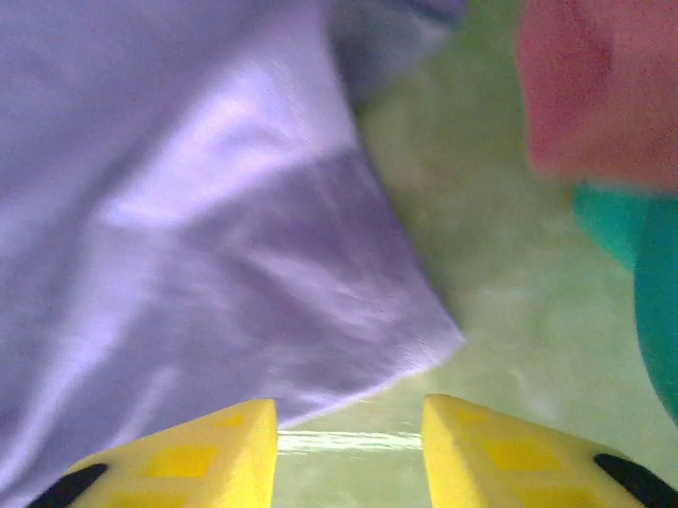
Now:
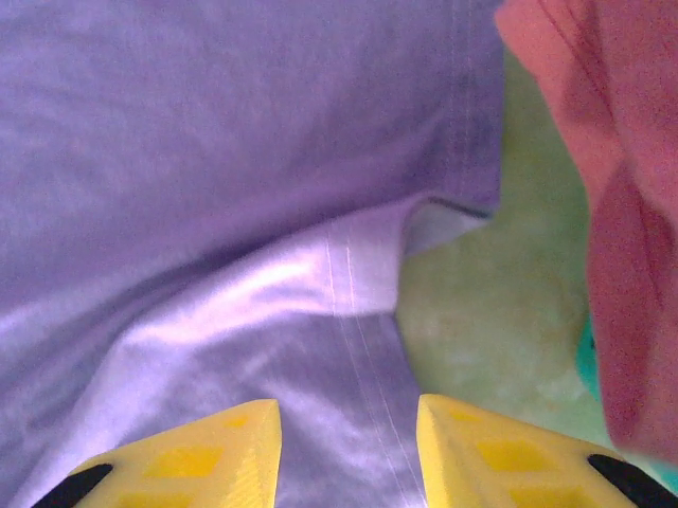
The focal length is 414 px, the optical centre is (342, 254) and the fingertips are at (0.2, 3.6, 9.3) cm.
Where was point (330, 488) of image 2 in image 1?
[334, 352]
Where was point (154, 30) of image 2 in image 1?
out of view
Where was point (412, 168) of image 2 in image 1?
out of view
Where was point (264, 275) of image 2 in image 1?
[211, 119]
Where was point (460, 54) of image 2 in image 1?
out of view
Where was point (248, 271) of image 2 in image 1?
[191, 113]
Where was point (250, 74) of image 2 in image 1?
out of view
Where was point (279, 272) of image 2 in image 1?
[225, 113]
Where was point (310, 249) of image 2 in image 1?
[247, 75]
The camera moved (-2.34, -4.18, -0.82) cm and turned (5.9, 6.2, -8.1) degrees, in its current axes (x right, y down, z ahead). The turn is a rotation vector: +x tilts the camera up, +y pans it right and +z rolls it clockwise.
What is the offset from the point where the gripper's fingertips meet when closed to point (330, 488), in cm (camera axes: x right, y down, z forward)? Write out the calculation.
In image 1: (334, 352)
Lens distortion: small
With the camera's turn undone = (334, 352) rotated by (-5.9, -6.2, 8.1) degrees = (271, 394)
Shift in y = 394 − 488 = -94 px
Pixels from centre = 394 − 254 = 140 px
Depth = (focal length × move down − pixels from centre × move ahead) ÷ shift = (414 × (-4.18) − 140 × (-0.82)) ÷ (-94) = (-1730.52 − (-114.8)) ÷ (-94) = -1615.72 ÷ (-94) = 17.2 cm
Right of the camera = (x − centre x) × depth ÷ focal length = (330 − 342) × 17.2 ÷ 414 = -0.5 cm
Down from the camera = (y − centre y) × depth ÷ focal length = (488 − 254) × 17.2 ÷ 414 = 9.7 cm
From the fingertips = (right, down, depth) − fingertips = (-0.5, 9.7, 17.2) − (0.2, 3.6, 9.3) = (-0.7, 6.1, 7.9) cm
Between the fingers? no
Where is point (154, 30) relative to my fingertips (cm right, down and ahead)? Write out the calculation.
In image 1: out of view, so can't triangulate
Estimated depth ≈ 16.2 cm
Right of the camera ≈ -7.5 cm
Down from the camera ≈ -8.9 cm
From the fingertips = (right, down, depth) − fingertips = (-7.5, -8.9, 16.2) − (0.2, 3.6, 9.3) = (-7.7, -12.5, 6.9) cm
Between the fingers? no
